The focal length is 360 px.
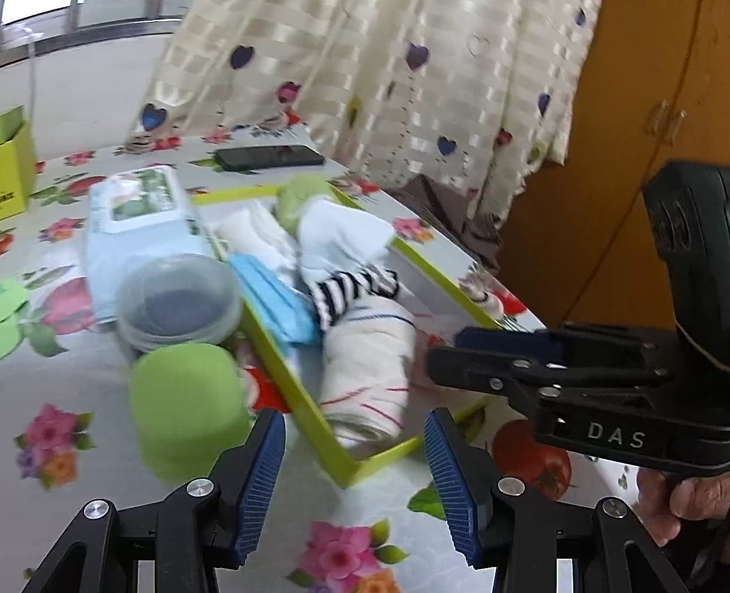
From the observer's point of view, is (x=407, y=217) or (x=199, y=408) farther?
(x=407, y=217)

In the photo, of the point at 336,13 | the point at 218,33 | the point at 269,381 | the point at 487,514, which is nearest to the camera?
the point at 487,514

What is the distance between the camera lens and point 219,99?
0.507 m

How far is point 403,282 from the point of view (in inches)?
12.81

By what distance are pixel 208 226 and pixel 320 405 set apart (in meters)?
0.224

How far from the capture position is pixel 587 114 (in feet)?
2.463

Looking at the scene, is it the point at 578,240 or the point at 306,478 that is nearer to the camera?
the point at 306,478

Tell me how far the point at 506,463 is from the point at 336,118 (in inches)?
26.62

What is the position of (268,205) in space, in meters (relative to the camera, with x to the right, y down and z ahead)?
(-0.096, -0.093, 0.353)

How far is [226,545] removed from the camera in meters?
0.060

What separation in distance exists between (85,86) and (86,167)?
0.146 meters

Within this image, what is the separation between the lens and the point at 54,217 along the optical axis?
293mm

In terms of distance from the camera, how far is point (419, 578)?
139 mm

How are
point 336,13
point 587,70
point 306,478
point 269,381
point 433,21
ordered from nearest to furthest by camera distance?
point 306,478
point 269,381
point 336,13
point 433,21
point 587,70

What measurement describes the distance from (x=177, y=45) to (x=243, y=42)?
4.25 inches

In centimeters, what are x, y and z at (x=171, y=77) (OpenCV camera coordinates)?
(-29.7, -35.4, 43.9)

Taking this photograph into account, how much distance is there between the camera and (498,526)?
66mm

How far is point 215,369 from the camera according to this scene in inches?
5.55

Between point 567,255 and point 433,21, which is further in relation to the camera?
point 567,255

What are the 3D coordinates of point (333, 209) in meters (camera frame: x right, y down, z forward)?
(-0.022, -0.062, 0.255)

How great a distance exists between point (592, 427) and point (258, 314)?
0.183 metres

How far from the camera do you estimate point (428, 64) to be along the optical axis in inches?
26.97

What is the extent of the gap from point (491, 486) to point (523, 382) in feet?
0.200
